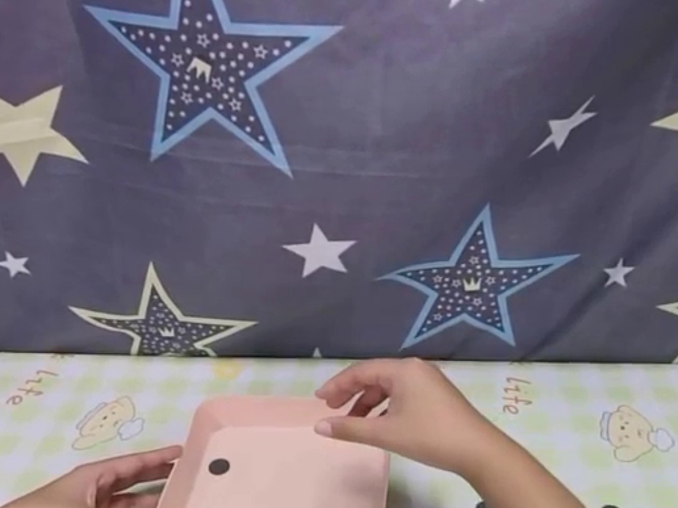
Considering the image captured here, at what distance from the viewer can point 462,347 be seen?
68.8 centimetres

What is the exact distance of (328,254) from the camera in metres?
0.585

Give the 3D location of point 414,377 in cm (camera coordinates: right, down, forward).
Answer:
(4.9, 9.0, 40.7)

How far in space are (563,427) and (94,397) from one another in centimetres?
48.1

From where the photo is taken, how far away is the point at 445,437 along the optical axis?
1.237 feet

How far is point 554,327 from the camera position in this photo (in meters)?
0.657

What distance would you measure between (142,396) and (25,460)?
12.6 cm

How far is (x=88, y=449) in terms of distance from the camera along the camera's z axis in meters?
0.597

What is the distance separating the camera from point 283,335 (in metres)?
0.673

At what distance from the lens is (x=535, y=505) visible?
13.45 inches

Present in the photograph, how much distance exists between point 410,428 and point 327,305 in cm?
26.3

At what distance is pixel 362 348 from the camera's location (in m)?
0.705

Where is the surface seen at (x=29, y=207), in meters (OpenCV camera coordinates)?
(-0.295, -0.046, 0.632)

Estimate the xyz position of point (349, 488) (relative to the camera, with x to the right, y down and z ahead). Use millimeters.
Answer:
(10, 228, 532)

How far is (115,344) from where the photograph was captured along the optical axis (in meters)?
0.719
